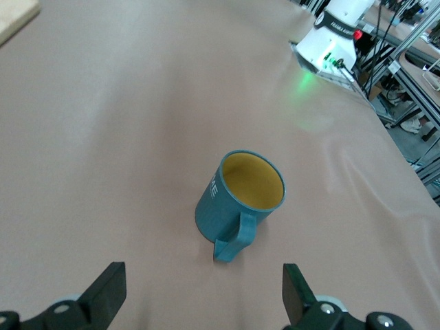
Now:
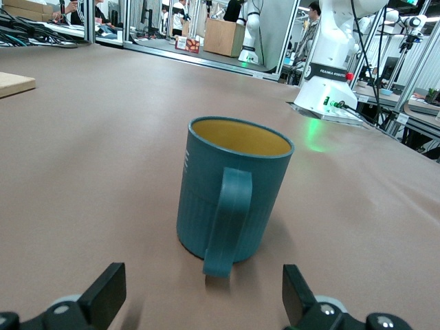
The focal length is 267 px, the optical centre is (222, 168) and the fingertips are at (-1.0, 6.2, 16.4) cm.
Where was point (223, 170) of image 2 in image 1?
[240, 214]
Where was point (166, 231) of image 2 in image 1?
[187, 215]
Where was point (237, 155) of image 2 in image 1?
[251, 208]
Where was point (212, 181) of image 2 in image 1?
[231, 215]
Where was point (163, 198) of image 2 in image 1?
[184, 180]
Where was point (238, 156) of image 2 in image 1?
[251, 208]
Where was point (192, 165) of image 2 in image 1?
[219, 199]
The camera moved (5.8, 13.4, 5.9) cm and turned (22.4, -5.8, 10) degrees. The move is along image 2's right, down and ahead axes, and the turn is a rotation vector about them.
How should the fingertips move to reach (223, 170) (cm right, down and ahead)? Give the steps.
Same point in image 1: (240, 214)
Lens distortion: small
With the camera's turn undone = (240, 214) rotated by (-22.4, 5.8, -10) degrees = (292, 330)
Disparity in y = 330 - 170 = 160 px
Pixels from centre = 330 - 168 = 162 px
Depth = (focal length * move down - pixels from centre * move ahead) / disparity = (267 * 13.4 - 162 * 5.9) / 160 = (3577.8 - 955.8) / 160 = 2622 / 160 = 16.4 cm
Right of the camera = (x - centre x) * depth / focal length = (223 - 222) * 16.4 / 267 = 0.1 cm
Down from the camera = (y - centre y) * depth / focal length = (170 - 168) * 16.4 / 267 = 0.1 cm
From the fingertips = (right, down, depth) - fingertips = (0.1, 0.1, 16.4) - (-1.0, 6.2, 16.4) = (1.1, -6.1, 0.0) cm
If I closed now, would that point be between the fingertips? no
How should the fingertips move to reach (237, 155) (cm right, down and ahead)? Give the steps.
Same point in image 1: (251, 208)
Lens distortion: small
With the camera's turn undone = (251, 208) rotated by (-22.4, 5.8, -10) degrees = (303, 320)
Disparity in y = 320 - 155 = 165 px
Pixels from centre = 320 - 168 = 152 px
Depth = (focal length * move down - pixels from centre * move ahead) / disparity = (267 * 13.4 - 152 * 5.9) / 165 = (3577.8 - 896.8) / 165 = 2681 / 165 = 16.2 cm
Right of the camera = (x - centre x) * depth / focal length = (237 - 222) * 16.2 / 267 = 0.9 cm
Down from the camera = (y - centre y) * depth / focal length = (155 - 168) * 16.2 / 267 = -0.8 cm
From the fingertips = (right, down, depth) - fingertips = (0.9, -0.8, 16.2) - (-1.0, 6.2, 16.4) = (1.9, -7.0, -0.2) cm
If I closed now, would that point be between the fingertips? no
